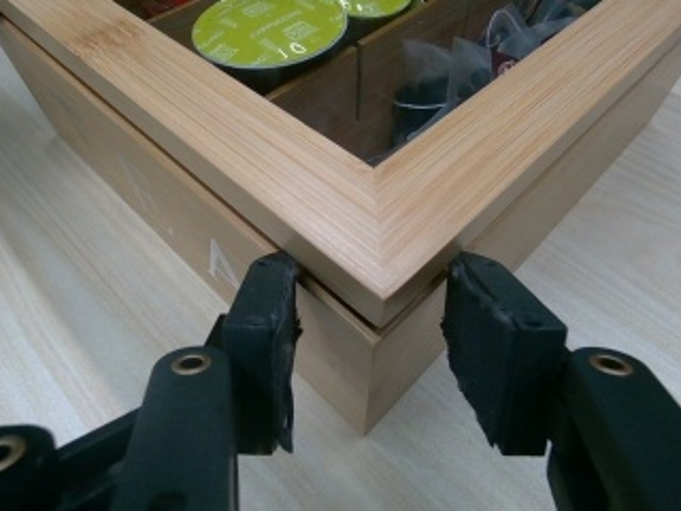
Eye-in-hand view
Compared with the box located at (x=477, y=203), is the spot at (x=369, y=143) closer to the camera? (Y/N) N.
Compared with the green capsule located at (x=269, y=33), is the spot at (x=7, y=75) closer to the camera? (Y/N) N.
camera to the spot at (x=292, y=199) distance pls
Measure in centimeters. 8.8 cm.
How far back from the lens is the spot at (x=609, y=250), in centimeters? 20.1 cm.
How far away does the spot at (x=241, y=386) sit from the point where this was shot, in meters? 0.071 m.
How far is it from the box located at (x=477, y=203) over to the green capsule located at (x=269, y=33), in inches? 4.0 in.
